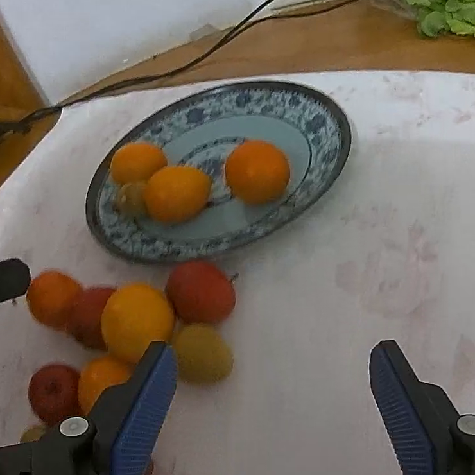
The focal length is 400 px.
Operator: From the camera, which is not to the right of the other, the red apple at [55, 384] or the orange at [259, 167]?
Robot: the red apple
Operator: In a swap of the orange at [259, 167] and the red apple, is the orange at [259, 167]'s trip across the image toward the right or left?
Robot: left
